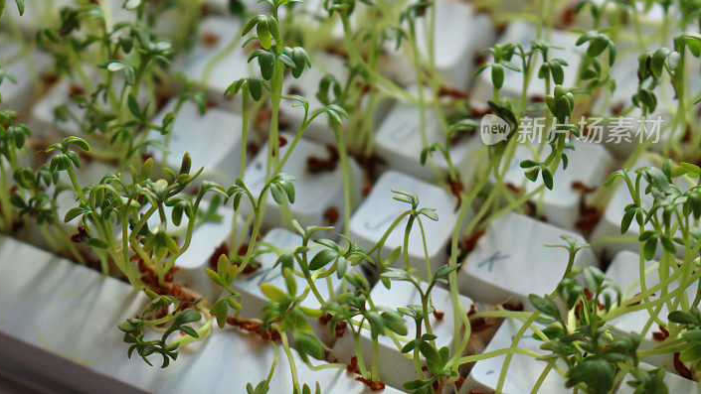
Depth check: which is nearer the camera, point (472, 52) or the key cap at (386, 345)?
the key cap at (386, 345)
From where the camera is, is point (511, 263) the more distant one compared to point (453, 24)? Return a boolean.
false
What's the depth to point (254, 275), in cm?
roughly 18.4 cm
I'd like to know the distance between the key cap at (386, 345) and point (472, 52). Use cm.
roughly 6.1 cm
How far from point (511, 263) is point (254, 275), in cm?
roughly 3.5 cm
